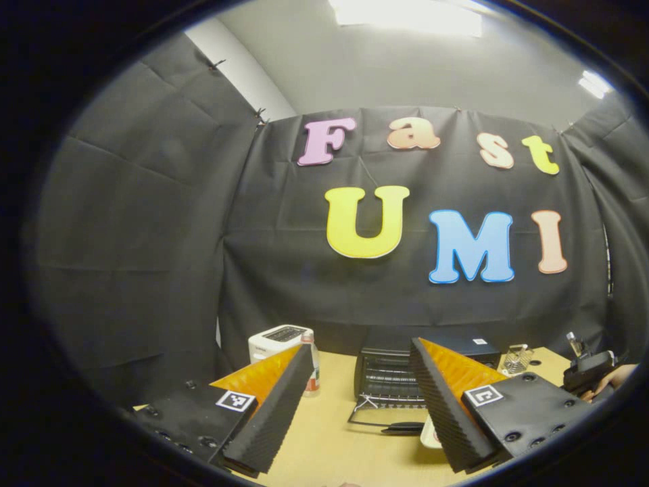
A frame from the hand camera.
Q1. Quick one: depth of the spot at column 476, row 199?
A1. 71.7 cm.

Q2. which of the spot at column 318, row 136 and the spot at column 438, row 228 does the camera see from farther away
A2. The spot at column 318, row 136.

Q3. If I'm looking through this camera, how far away is the spot at column 339, row 169?
A3. 94.4 cm.

